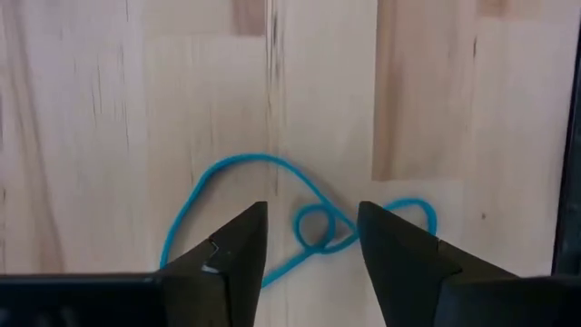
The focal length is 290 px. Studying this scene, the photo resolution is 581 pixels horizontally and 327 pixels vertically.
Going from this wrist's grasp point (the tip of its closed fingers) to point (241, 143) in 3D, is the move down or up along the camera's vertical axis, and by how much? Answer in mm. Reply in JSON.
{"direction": "up", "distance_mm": 28}

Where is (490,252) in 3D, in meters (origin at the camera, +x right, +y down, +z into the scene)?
(0.092, 0.040, 0.135)

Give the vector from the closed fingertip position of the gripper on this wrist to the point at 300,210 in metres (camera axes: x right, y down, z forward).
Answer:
(-0.007, -0.001, 0.010)

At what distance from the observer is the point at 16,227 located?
0.11m

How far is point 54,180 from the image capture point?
4.13 inches

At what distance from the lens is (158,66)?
0.10 meters

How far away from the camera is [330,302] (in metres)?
0.13

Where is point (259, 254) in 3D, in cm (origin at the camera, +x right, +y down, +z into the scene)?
(-1.0, 2.6, 8.7)

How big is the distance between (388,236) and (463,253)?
0.02 meters

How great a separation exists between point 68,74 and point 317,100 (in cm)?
8.8

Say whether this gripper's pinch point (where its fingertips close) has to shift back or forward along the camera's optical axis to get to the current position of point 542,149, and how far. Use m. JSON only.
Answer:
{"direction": "forward", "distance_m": 0.021}

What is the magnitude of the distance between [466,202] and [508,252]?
0.04 meters

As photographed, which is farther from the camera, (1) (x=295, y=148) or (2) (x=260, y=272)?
(1) (x=295, y=148)

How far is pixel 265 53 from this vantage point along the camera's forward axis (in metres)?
0.11

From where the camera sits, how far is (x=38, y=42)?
0.10 meters

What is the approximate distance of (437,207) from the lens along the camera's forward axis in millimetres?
128

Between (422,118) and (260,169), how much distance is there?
0.229ft

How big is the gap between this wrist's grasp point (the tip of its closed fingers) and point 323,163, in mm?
22

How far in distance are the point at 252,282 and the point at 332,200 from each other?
5.2cm

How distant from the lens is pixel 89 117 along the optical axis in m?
0.10

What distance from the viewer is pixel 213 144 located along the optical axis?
111mm

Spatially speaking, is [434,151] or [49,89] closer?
[49,89]

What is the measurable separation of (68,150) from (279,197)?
78mm

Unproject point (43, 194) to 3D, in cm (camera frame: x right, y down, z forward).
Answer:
(-9.0, 1.0, 10.5)

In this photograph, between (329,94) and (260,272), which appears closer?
(260,272)
